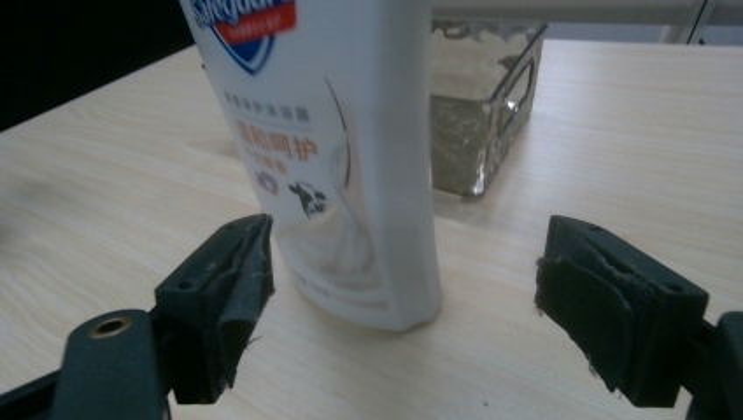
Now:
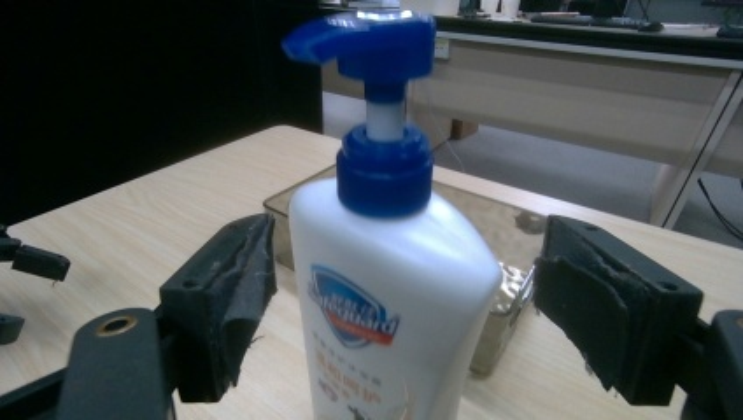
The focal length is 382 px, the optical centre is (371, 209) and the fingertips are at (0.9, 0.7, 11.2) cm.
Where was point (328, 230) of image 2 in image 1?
out of view
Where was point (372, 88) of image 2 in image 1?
out of view
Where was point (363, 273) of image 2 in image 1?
out of view
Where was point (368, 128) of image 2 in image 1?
out of view
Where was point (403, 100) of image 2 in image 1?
out of view
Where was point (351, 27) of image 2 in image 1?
out of view
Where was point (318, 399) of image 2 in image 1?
[265, 203]
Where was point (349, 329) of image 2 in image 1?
[245, 32]
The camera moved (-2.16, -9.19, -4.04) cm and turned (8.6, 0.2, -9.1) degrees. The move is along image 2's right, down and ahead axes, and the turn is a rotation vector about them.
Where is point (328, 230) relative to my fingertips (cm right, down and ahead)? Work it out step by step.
Match in image 1: out of view, so can't triangulate
Depth by eye ≈ 14.7 cm
Right of the camera = (x - centre x) · depth / focal length = (328 - 371) · 14.7 / 382 = -1.7 cm
Down from the camera = (y - centre y) · depth / focal length = (230 - 209) · 14.7 / 382 = 0.8 cm
Offset = (right, down, depth) - fingertips = (-1.7, 0.8, 14.7) - (0.9, 0.7, 11.2) = (-2.6, 0.1, 3.5) cm
Between the fingers? no
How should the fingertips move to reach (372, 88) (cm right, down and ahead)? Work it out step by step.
Match in image 1: out of view, so can't triangulate
Depth by eye ≈ 11.7 cm
Right of the camera = (x - centre x) · depth / focal length = (372 - 371) · 11.7 / 382 = 0.0 cm
Down from the camera = (y - centre y) · depth / focal length = (88 - 209) · 11.7 / 382 = -3.7 cm
Offset = (right, down, depth) - fingertips = (0.0, -3.7, 11.7) - (0.9, 0.7, 11.2) = (-0.9, -4.4, 0.5) cm
Between the fingers? no
